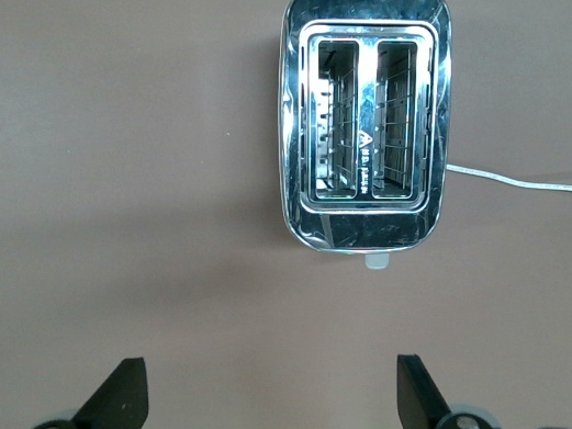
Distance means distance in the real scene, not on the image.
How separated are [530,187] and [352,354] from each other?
0.341m

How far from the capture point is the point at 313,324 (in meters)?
0.604

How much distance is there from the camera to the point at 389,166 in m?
0.450

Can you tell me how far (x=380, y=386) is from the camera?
0.623 metres

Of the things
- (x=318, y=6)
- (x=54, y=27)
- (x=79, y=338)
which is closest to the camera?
(x=318, y=6)

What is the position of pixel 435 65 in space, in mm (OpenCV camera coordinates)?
(132, -132, 367)

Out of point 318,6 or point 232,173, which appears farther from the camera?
point 232,173

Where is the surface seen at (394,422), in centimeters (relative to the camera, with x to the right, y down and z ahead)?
(16.3, 31.4, 63.4)

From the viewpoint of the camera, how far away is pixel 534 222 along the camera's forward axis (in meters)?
0.574

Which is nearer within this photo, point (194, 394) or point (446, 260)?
point (446, 260)

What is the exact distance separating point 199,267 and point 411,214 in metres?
0.315

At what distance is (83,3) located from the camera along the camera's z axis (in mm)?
526

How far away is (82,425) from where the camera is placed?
117mm

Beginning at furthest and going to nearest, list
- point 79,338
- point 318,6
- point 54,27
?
point 79,338 → point 54,27 → point 318,6

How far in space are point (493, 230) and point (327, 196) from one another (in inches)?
12.21

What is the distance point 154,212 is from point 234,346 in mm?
220

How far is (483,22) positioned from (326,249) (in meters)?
0.371

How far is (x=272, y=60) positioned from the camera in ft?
1.761

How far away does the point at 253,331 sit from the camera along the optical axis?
1.989ft

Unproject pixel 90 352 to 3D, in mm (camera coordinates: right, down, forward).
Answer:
(-278, 197, 613)

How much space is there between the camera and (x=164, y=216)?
22.64 inches

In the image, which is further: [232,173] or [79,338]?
[79,338]

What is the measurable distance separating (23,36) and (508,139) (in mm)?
637
